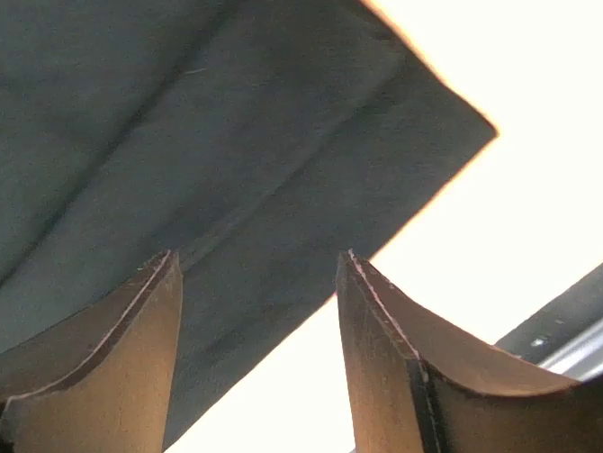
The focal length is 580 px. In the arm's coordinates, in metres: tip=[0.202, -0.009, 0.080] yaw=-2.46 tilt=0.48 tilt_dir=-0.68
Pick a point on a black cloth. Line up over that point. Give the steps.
Black cloth: pixel (28, 90)
Spot straight below the gripper: (279, 171)
Error right in the picture ≈ -0.090 m
Error up in the picture ≈ 0.029 m
Picture right, in the arm's axes = (cos(yaw), sin(yaw)) = (cos(-2.46), sin(-2.46)) = (-0.777, -0.630)
Picture up, in the arm's axes = (-sin(yaw), cos(yaw)) = (0.630, -0.777)
Move = error right × picture right + error up × picture up = -0.090 × (-0.777, -0.630) + 0.029 × (0.630, -0.777) = (0.088, 0.034) m
Target = tip + move = (0.202, -0.009) + (0.088, 0.034) = (0.290, 0.025) m
Distance to move = √(0.088² + 0.034²) = 0.094 m
Lined up before moving (within 0.02 m)? 0.094 ≥ 0.02, so no
